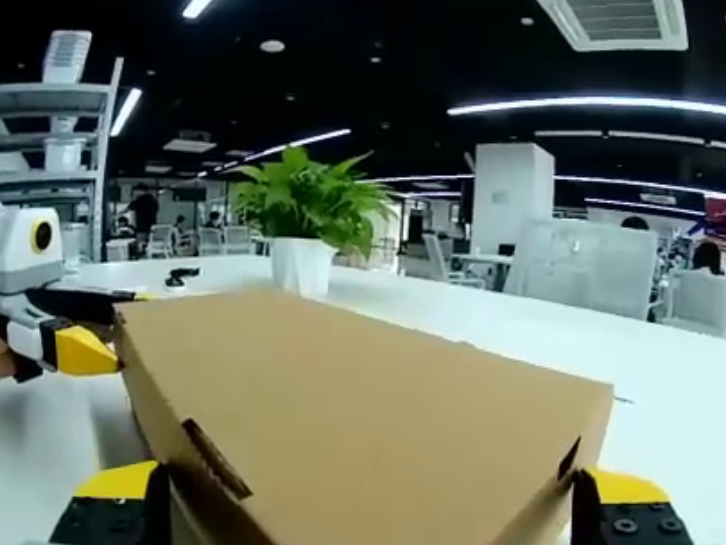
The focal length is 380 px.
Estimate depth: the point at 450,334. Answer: Close to 57.9 cm.
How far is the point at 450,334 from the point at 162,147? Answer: They're about 595.9 cm apart.
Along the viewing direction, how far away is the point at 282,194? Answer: Roughly 76.1 cm from the viewpoint.
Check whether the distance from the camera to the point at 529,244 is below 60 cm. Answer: nope
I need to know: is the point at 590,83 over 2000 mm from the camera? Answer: yep
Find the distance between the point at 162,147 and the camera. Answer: Its depth is about 510.1 cm.
